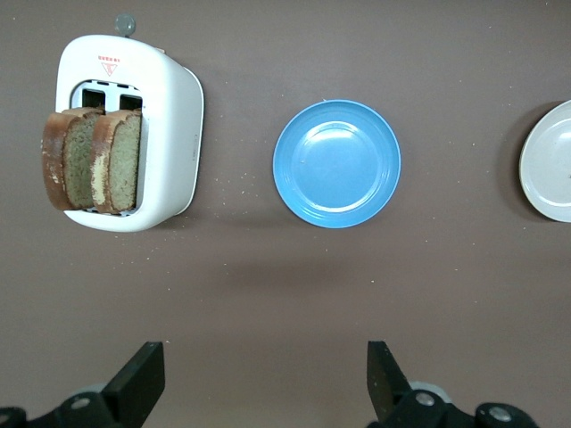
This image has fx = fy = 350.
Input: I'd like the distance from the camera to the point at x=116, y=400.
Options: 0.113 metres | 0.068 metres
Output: 0.113 metres
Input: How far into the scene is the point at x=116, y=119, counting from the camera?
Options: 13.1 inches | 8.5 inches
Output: 13.1 inches
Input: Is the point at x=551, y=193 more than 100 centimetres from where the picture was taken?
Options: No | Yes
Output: No
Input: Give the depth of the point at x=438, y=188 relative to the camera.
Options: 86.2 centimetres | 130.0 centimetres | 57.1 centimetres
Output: 57.1 centimetres
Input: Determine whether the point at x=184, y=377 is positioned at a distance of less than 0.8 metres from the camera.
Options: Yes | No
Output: Yes
